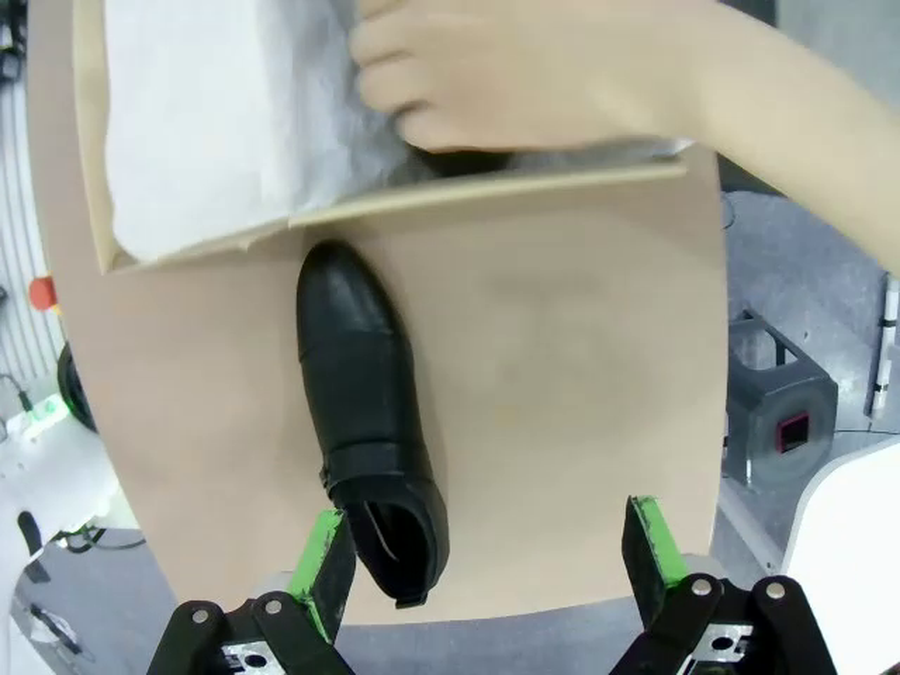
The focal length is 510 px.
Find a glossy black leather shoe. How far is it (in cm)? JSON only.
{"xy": [352, 336], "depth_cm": 34.1}
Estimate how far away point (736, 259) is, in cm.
117.3
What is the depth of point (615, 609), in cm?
148.8
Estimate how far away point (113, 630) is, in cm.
179.8
